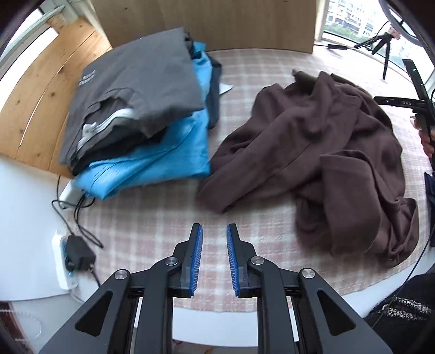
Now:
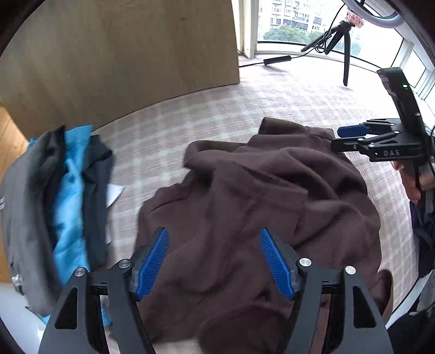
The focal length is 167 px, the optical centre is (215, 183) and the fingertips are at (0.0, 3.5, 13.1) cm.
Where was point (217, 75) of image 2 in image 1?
[298, 43]
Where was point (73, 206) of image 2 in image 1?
[206, 74]
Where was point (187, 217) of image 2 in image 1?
[294, 102]
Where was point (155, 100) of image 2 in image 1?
[253, 45]
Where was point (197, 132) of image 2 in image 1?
[288, 70]
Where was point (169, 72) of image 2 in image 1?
[268, 29]
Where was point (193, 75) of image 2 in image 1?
[283, 37]
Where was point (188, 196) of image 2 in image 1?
[290, 96]
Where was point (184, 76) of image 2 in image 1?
[277, 36]
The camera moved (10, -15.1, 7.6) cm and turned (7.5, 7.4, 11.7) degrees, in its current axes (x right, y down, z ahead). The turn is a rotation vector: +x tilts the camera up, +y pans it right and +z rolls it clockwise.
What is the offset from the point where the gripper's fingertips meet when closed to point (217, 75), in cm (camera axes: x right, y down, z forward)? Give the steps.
Match in image 1: (298, 43)
Lens distortion: too large to triangulate
Depth by eye ≈ 25.9 cm
Right of the camera ≈ 0.2 cm
Down from the camera ≈ -19.7 cm
Offset = (right, down, depth) − fingertips = (0.2, -19.7, 25.9) − (0.0, 3.5, 13.1) = (0.2, -23.2, 12.8) cm
Between the fingers? no
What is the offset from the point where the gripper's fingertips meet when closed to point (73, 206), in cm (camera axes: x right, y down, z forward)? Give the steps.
Match in image 1: (206, 74)
Lens distortion: too large to triangulate
Depth by eye ≈ 14.8 cm
Right of the camera ≈ -17.5 cm
Down from the camera ≈ 2.8 cm
Offset = (right, down, depth) − fingertips = (-17.5, 2.8, 14.8) − (0.0, 3.5, 13.1) = (-17.5, -0.7, 1.7) cm
Between the fingers? no
